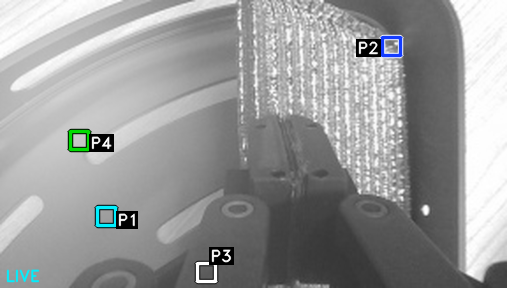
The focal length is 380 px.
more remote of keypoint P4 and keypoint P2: Keypoint P2.
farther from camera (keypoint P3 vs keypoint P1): Keypoint P1.
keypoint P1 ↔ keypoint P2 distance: 137 millimetres.
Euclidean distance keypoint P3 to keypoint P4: 103 millimetres.
